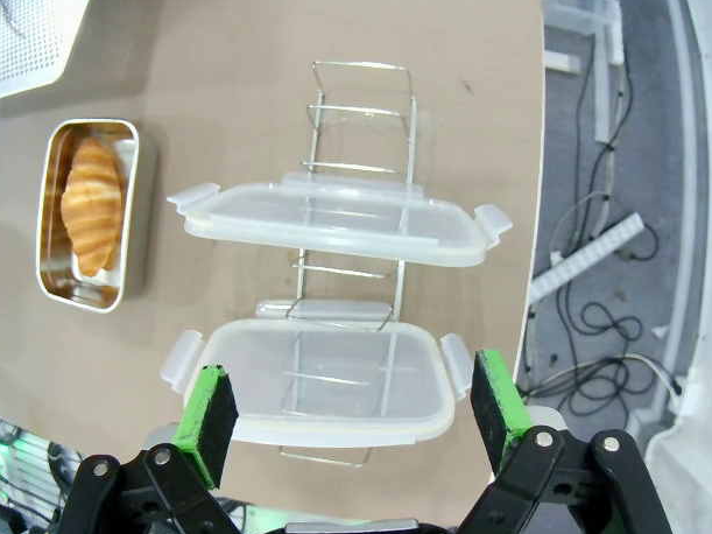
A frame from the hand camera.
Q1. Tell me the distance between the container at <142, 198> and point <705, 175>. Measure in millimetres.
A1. Straight line: 1573 mm.

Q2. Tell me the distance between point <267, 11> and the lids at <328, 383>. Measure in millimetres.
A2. Straight line: 350 mm.

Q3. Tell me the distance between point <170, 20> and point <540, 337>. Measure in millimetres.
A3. Straight line: 1275 mm.

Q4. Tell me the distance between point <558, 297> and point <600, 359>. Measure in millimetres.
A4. Straight line: 280 mm.

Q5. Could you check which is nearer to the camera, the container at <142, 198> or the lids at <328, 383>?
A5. It's the lids.

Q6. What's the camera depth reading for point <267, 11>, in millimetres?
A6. Somewhere near 362 mm.

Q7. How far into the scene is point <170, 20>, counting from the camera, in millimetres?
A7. Its depth is about 373 mm.

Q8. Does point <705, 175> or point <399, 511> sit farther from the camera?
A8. I think point <705, 175>.

